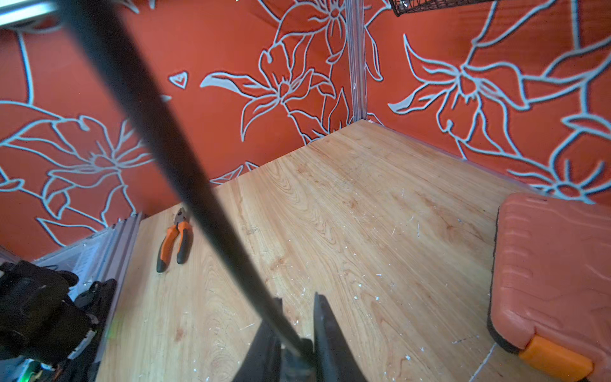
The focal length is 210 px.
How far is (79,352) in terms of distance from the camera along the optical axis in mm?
310

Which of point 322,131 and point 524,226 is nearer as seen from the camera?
point 524,226

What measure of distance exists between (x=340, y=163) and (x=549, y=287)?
0.450 meters

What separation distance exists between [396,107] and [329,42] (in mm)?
264

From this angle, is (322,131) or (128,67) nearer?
(128,67)

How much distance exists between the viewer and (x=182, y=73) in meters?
0.510

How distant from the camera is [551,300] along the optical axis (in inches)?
7.97

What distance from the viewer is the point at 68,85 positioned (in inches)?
17.27

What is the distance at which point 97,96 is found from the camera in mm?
466

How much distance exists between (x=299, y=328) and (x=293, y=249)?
130 mm

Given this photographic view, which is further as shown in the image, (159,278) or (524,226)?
(159,278)

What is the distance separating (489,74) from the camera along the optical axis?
380mm

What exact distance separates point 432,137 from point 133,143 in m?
0.739

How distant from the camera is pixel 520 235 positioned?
0.841ft

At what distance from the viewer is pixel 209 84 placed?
0.544 metres

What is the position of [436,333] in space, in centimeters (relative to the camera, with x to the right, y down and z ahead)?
(17.3, 17.3, 26.9)

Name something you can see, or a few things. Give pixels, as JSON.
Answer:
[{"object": "black cord", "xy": [158, 132]}]

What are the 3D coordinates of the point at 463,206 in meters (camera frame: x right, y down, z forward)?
(0.327, 0.038, 0.423)
